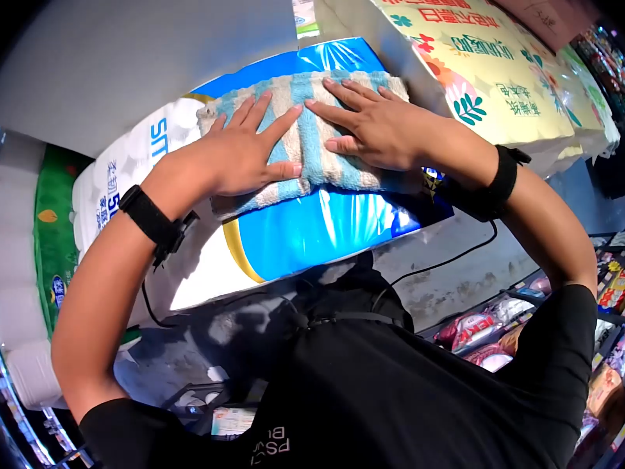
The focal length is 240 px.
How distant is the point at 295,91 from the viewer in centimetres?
27.7

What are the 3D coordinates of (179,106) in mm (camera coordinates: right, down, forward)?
(-210, -206, 299)

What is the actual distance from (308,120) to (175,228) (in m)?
0.19

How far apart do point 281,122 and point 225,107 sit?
0.09m

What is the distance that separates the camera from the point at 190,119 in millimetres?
294

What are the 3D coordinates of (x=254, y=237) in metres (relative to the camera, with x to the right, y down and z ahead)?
(-0.068, 0.004, 0.279)

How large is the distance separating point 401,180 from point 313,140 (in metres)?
0.11

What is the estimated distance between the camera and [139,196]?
15.1 centimetres

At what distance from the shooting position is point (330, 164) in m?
0.24

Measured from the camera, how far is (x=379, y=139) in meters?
0.21

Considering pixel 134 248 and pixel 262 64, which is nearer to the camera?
pixel 134 248

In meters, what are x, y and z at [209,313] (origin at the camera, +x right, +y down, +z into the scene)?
(-0.679, 0.509, 1.413)

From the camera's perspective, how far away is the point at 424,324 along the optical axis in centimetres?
131.6

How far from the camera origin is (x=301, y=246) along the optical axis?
10.86 inches

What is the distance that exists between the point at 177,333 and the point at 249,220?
5.480ft

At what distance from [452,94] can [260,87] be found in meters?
0.25

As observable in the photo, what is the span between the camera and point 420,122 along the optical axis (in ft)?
0.61

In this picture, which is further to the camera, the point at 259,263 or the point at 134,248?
the point at 259,263

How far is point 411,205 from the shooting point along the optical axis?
27.0 cm

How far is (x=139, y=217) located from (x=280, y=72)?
27.9 centimetres
